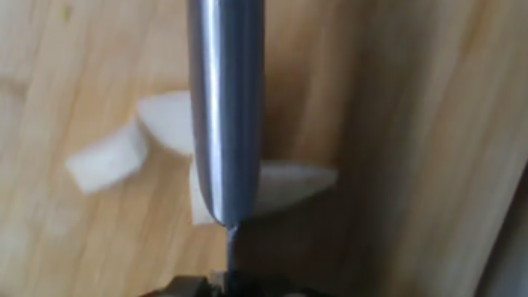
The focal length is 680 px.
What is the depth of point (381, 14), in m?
0.261
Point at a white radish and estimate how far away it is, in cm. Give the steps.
Position in the image: (109, 160)
Edges: (75, 179), (146, 140)
Apparent size = √((146 − 75)² + (179 − 140)²) = 81 px
Actual size ≈ 3.2 cm
Depth = focal length × actual size ÷ apparent size = 680 × 3.2 ÷ 81 = 26.9 cm
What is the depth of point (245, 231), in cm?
27.7
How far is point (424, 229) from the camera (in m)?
0.274
